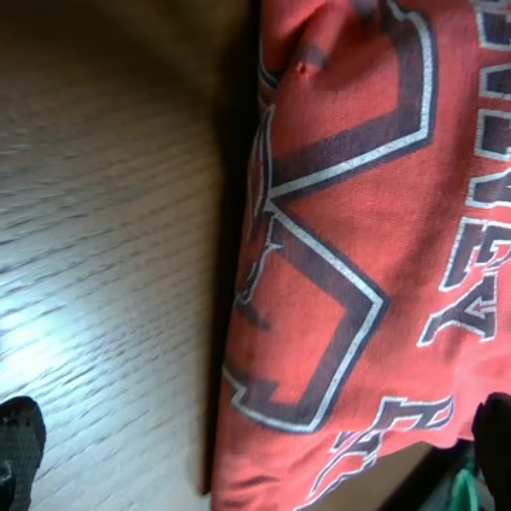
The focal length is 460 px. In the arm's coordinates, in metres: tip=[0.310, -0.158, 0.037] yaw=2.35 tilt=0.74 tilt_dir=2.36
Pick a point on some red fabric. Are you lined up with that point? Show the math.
Red fabric: pixel (463, 112)
Spot straight below the gripper: (137, 319)
Error right in the picture ≈ 0.063 m
Error up in the picture ≈ 0.056 m
Picture right, in the arm's axes = (cos(yaw), sin(yaw)) = (cos(2.35), sin(2.35)) = (-0.703, 0.711)
Picture up, in the arm's axes = (-sin(yaw), cos(yaw)) = (-0.711, -0.703)
Move = error right × picture right + error up × picture up = 0.063 × (-0.703, 0.711) + 0.056 × (-0.711, -0.703) = (-0.084, 0.005) m
Target = tip + move = (0.310, -0.158) + (-0.084, 0.005) = (0.226, -0.153) m
Length of the move = √((-0.084)² + 0.005²) = 0.084 m
Lined up (within 0.02 m)? 0.084 ≥ 0.02, so no
